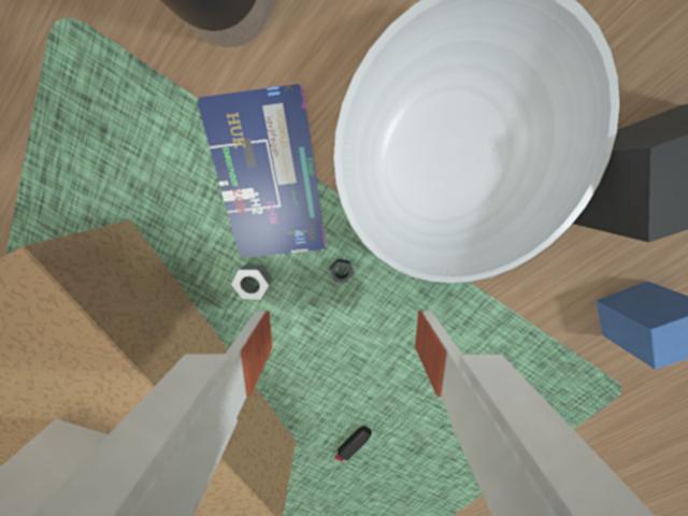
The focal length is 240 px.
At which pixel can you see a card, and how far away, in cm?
(266, 169), 13.4 cm

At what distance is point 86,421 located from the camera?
0.128m

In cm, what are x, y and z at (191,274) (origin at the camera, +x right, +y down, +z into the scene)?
(-9.7, 1.1, 15.6)

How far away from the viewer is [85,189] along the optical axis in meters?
0.138

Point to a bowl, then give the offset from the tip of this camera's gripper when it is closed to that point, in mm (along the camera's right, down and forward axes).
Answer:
[475, 133], offset (67, -101, -6)

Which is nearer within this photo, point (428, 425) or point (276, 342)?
point (276, 342)

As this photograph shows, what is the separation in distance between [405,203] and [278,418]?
0.193m

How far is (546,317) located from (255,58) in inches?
9.16

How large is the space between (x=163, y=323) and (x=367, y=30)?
183 millimetres

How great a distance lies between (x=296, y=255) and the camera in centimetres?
15.2

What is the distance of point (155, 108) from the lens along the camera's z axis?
125 millimetres

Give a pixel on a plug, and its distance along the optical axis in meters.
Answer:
(354,443), 0.199 meters

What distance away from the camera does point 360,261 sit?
15.3 centimetres

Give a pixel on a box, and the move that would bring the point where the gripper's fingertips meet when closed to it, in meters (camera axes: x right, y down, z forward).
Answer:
[113,349], offset (-0.105, 0.004, -0.019)

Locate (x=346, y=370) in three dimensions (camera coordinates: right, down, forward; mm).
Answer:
(2, 84, 183)

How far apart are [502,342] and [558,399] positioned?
7.8 centimetres

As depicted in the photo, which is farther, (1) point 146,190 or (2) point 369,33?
(1) point 146,190

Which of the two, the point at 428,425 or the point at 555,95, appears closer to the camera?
the point at 555,95

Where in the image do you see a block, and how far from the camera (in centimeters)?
(44, 466), 11.2 centimeters

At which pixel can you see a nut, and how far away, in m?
(339, 276), 0.153 m

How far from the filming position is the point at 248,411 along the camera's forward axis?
0.171 meters

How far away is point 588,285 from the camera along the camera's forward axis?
15.9 cm

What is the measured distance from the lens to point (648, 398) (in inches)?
7.60
